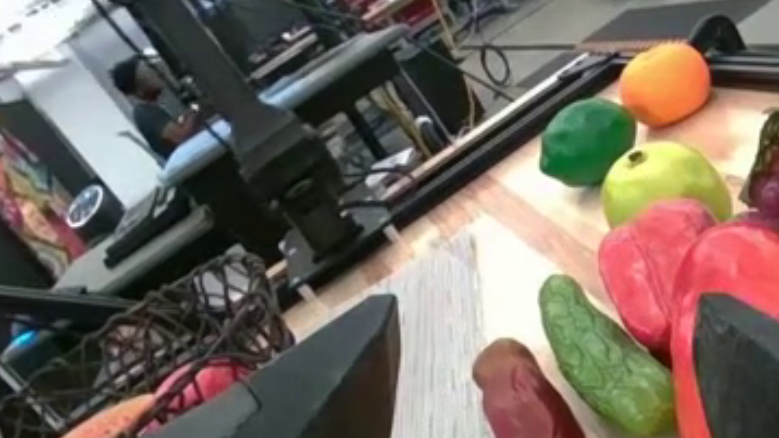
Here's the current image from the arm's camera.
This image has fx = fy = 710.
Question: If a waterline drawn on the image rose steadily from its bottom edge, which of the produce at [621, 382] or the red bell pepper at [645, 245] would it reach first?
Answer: the produce

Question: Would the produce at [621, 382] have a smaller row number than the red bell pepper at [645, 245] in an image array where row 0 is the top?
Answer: no

